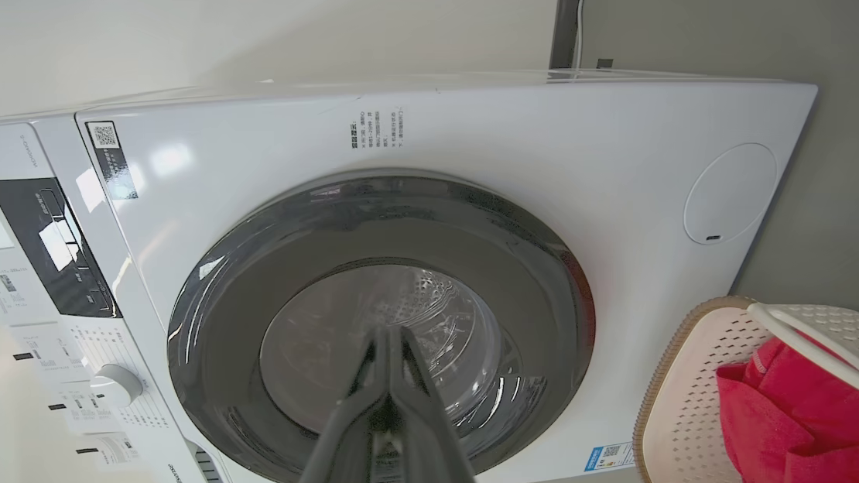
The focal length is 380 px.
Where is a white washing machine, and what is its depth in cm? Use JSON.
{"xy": [514, 212], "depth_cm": 30.1}
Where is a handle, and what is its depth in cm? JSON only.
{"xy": [782, 324], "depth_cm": 27.4}
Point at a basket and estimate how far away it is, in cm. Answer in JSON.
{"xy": [686, 469], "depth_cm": 42.3}
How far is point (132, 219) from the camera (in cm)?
33.2
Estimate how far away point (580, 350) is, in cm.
38.5
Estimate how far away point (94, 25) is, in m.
0.578
